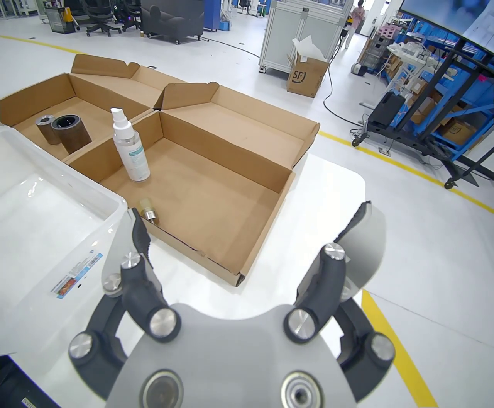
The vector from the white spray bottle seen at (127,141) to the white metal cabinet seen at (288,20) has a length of 2736 mm.
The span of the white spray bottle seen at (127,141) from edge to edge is 39 mm.
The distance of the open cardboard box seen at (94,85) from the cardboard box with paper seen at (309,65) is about 2264 mm.
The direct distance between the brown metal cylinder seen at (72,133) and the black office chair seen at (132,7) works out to 4497 mm.
